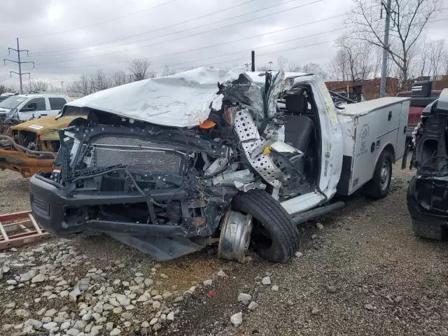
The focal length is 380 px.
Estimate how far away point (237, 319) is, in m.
2.771
